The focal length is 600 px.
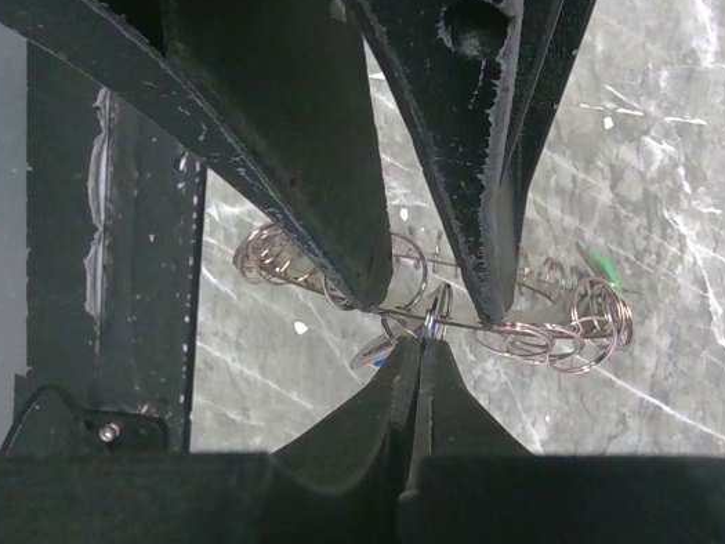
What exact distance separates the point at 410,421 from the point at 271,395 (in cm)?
35.7

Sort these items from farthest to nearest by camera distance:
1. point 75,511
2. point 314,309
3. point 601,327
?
point 314,309, point 601,327, point 75,511

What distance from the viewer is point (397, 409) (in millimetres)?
96

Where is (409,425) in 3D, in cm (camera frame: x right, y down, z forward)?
(0.7, 2.3, 9.1)

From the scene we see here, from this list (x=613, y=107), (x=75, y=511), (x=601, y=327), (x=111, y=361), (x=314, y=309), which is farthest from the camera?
(x=111, y=361)

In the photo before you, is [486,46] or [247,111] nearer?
[486,46]

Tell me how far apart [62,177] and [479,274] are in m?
0.387

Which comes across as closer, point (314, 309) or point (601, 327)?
point (601, 327)

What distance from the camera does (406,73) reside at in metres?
0.076

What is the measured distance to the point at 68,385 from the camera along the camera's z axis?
1.496ft

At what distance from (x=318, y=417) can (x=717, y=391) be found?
278 millimetres

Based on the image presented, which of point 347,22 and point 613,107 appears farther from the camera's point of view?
point 613,107

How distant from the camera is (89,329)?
0.446 meters

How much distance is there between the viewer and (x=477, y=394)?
40.9 cm

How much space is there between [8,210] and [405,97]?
436 millimetres

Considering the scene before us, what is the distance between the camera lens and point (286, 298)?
421mm

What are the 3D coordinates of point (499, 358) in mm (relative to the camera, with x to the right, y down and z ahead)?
(94, 59, 402)

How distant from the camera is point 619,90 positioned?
35.8 centimetres

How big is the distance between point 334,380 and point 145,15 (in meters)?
0.362

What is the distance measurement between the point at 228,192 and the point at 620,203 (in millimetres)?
259

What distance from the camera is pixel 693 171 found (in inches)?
14.09

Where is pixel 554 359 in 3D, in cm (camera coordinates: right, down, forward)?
(13.1, 6.0, 39.5)

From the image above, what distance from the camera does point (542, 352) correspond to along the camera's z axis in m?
0.396
